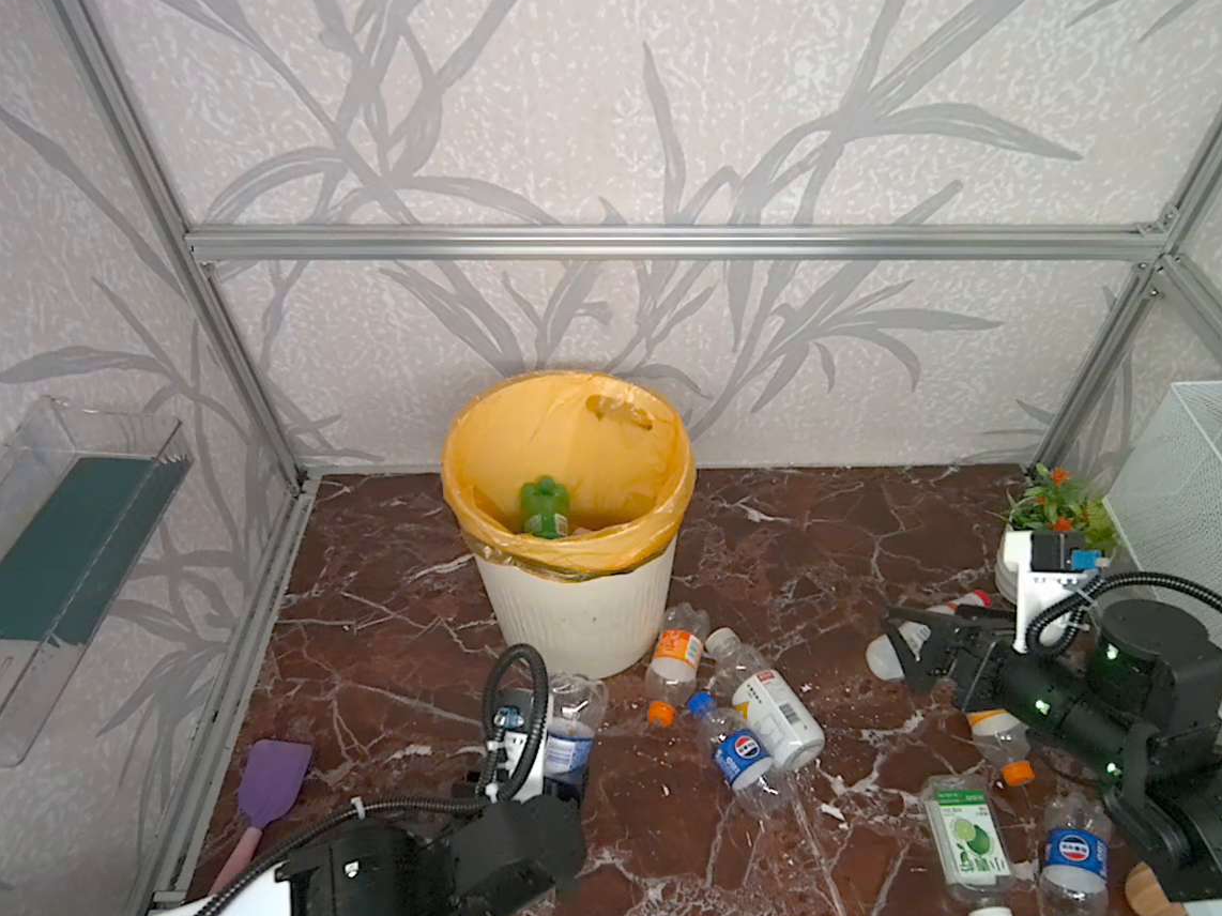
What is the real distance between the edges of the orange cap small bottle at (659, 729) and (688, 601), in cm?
17.6
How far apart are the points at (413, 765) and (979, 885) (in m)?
0.631
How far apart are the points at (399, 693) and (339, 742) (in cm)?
8.8
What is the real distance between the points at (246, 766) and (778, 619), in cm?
67.7
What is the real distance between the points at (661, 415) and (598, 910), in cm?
53.7
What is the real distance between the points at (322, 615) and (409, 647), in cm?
13.4
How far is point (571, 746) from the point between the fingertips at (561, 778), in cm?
6.3
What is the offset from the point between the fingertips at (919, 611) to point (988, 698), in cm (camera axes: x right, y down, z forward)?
2.2, 5.8, -8.3
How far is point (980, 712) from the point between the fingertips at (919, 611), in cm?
10.6
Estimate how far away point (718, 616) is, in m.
1.062
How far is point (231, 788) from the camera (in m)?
0.910
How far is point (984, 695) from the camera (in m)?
0.591
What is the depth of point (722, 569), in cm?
111.1
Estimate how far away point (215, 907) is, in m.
0.462
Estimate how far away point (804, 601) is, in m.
1.080
